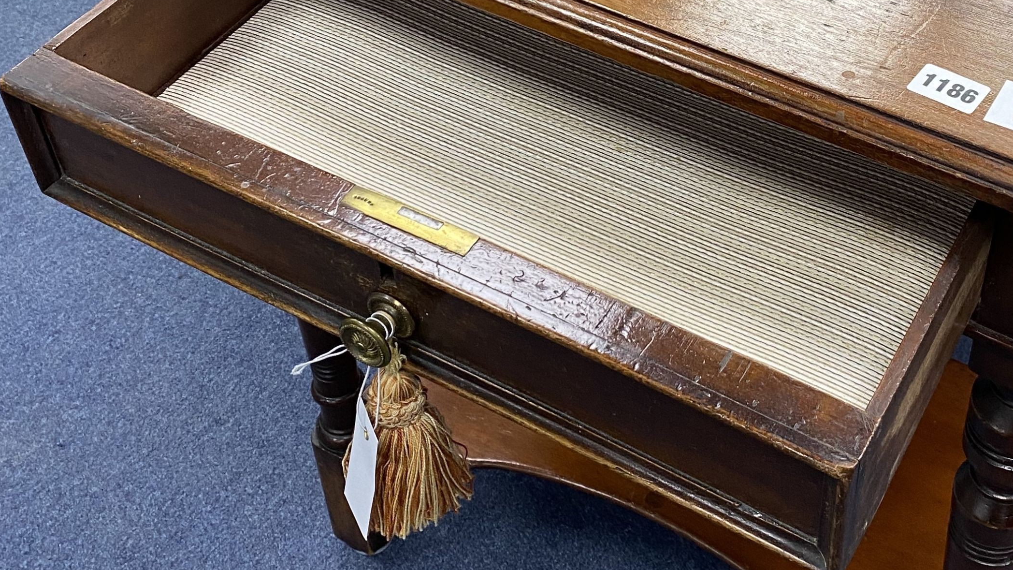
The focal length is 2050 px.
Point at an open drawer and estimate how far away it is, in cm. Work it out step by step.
Location: (519, 220)
Endpoints: (63, 35), (929, 390)
Size in the image = sqrt((929 - 63)^2 + (390 - 35)^2) = 936 px
Real size ≈ 47.0 cm
Depth = focal length * real size / size in the image = 2050 * 47.0 / 936 = 102.9 cm
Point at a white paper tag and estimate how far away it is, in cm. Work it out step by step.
Location: (363, 468)
Endpoints: (363, 400), (363, 533)
Size in the image = 533 - 400 = 133 px
Real size ≈ 7.6 cm
Depth = focal length * real size / size in the image = 2050 * 7.6 / 133 = 117.1 cm
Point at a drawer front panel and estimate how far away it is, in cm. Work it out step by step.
Location: (450, 325)
Endpoints: (3, 87), (838, 528)
Size in the image = sqrt((838 - 3)^2 + (528 - 87)^2) = 944 px
Real size ≈ 45.9 cm
Depth = focal length * real size / size in the image = 2050 * 45.9 / 944 = 99.7 cm
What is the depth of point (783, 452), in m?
0.878
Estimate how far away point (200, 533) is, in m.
1.510
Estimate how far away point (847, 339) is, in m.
0.974
